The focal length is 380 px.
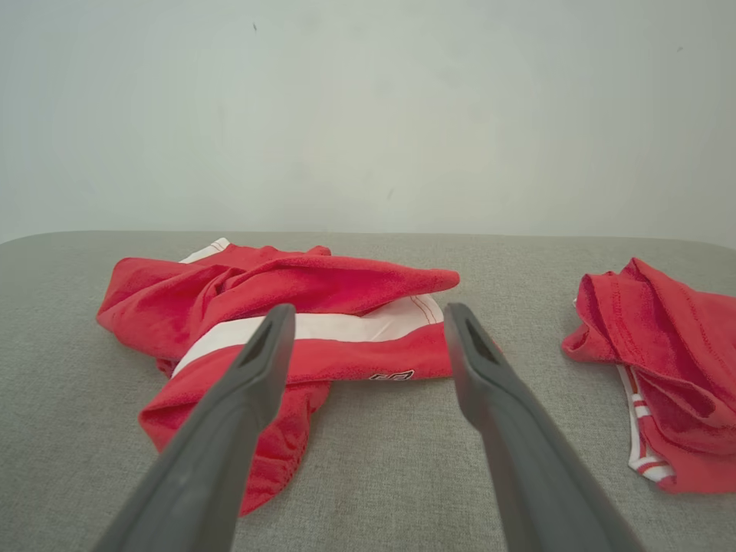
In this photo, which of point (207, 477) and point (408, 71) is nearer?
point (207, 477)

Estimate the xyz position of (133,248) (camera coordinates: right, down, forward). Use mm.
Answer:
(-280, -33, 456)

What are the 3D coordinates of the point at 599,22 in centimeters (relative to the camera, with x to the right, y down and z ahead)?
(28.2, -31.0, 43.8)

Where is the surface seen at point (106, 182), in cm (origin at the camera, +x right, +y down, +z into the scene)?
(-47.2, -16.8, 68.4)

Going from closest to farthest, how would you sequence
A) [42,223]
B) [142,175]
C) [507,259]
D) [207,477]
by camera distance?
[207,477] → [507,259] → [142,175] → [42,223]

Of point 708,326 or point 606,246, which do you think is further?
point 606,246

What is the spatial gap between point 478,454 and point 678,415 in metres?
0.11

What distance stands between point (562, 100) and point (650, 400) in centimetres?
42.7

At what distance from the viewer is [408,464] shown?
0.673ft

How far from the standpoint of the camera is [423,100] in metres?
0.52

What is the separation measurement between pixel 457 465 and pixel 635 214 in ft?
1.73

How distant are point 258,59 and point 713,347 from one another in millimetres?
597

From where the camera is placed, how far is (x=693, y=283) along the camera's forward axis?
339 mm

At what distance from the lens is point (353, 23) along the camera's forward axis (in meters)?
0.49

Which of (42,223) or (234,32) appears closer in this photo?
(234,32)

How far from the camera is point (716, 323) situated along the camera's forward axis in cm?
22.0

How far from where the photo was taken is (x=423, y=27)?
1.570 ft

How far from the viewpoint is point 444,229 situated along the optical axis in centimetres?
61.4

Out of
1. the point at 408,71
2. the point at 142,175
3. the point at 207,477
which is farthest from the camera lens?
the point at 142,175

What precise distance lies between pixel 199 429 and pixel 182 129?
2.154 ft

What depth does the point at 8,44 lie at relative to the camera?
0.58 meters

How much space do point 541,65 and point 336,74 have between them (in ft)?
0.90

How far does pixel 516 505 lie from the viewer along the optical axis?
0.199 ft
